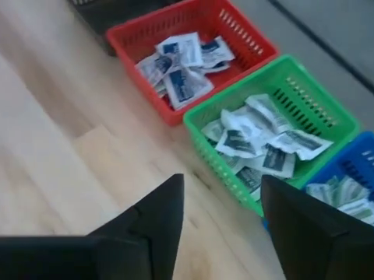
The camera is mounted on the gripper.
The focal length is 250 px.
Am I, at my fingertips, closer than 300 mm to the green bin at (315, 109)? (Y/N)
Y
